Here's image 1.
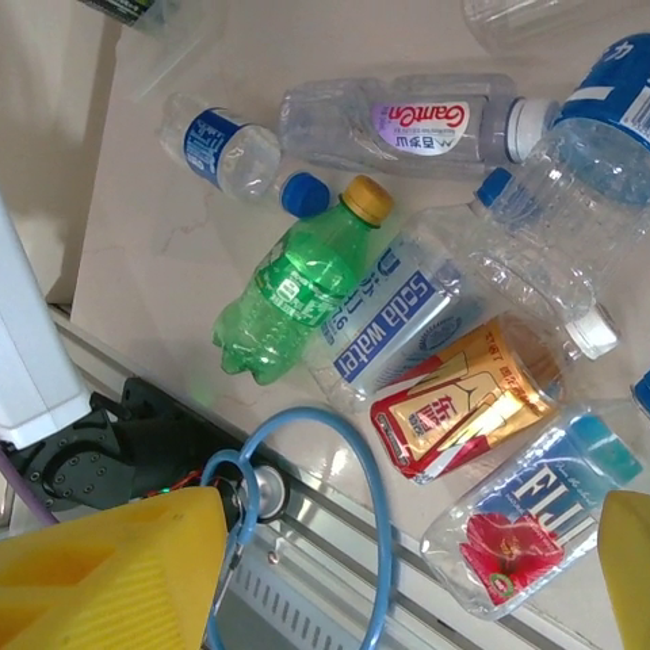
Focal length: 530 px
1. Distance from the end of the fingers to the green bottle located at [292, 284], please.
0.250 m
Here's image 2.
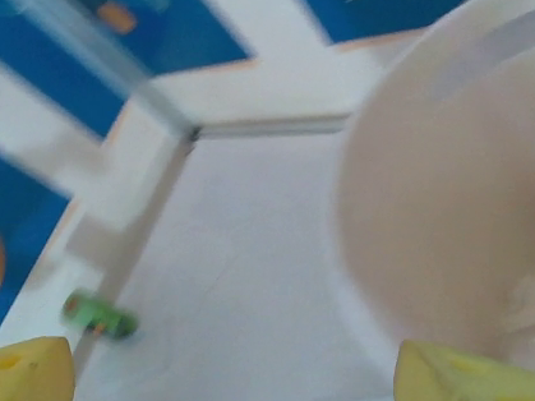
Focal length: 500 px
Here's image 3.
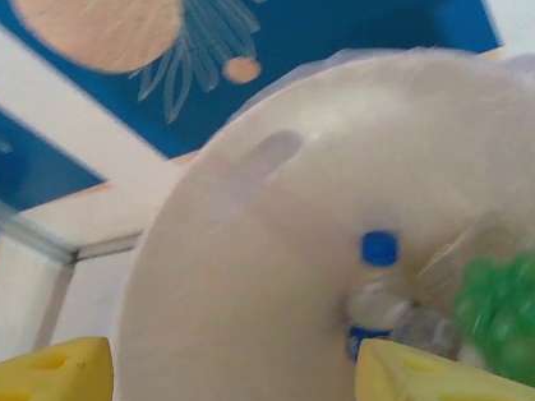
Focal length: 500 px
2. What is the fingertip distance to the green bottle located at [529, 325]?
0.214 m
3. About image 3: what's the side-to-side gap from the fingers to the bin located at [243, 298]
Right: 0.008 m
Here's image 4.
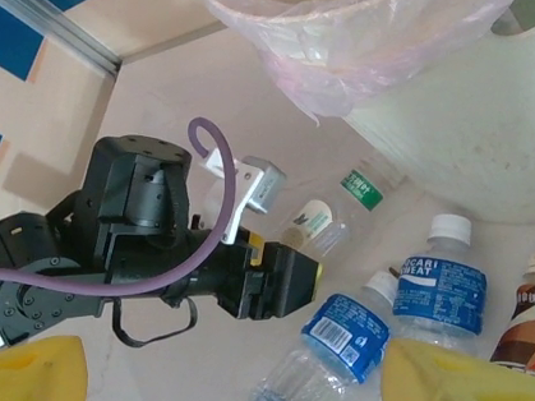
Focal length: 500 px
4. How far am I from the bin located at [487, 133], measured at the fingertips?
0.241 m
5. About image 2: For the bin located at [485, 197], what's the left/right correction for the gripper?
Right: 0.195 m
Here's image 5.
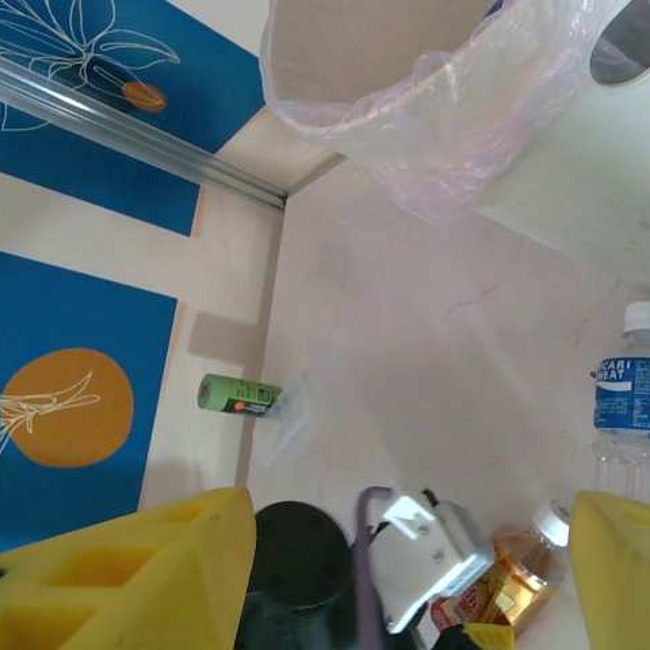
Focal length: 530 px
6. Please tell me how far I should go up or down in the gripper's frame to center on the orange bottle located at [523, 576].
Down: 0.256 m
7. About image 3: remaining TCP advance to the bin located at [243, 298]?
0.234 m
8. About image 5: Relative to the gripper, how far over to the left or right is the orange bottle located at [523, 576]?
Right: 0.081 m
